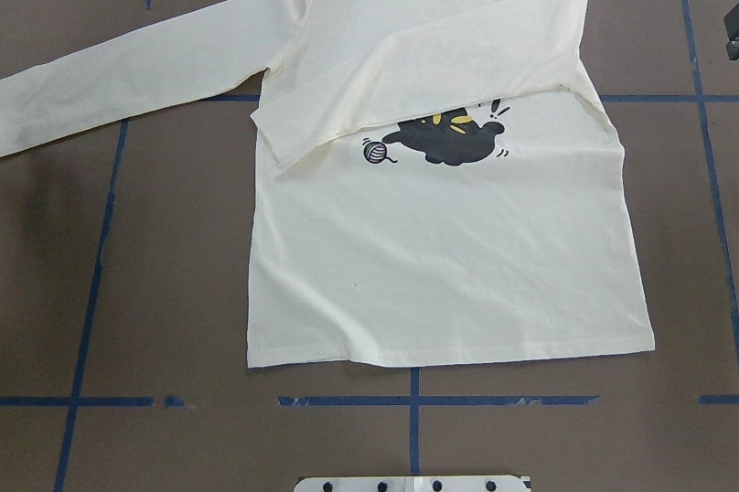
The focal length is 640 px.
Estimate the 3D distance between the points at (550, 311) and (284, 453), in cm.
35.4
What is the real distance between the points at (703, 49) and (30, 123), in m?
0.951
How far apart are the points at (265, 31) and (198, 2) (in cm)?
11.3
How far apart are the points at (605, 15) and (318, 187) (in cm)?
48.9
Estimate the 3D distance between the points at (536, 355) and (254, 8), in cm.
62.7
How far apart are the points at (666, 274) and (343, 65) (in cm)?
52.0
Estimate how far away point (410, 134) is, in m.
0.872
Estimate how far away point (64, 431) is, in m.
0.737
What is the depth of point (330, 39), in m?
0.929
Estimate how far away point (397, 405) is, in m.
0.756
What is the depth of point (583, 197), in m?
0.847
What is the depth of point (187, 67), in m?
0.907
